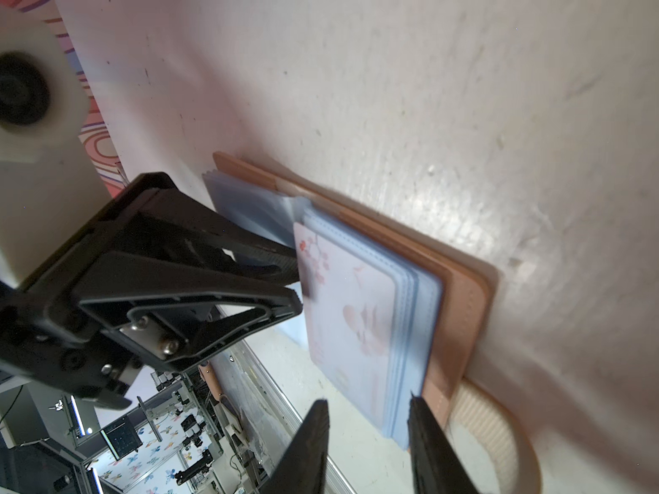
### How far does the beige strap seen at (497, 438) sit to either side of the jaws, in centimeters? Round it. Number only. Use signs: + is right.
4

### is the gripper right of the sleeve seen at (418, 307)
no

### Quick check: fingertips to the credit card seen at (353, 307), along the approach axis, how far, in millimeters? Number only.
39

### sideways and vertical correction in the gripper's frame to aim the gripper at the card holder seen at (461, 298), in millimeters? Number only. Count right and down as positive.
(27, -37)

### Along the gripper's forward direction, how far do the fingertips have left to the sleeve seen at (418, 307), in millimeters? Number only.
18

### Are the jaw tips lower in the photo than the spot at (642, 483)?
no

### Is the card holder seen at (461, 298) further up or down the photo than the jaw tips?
up

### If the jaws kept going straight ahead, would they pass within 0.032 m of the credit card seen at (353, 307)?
yes

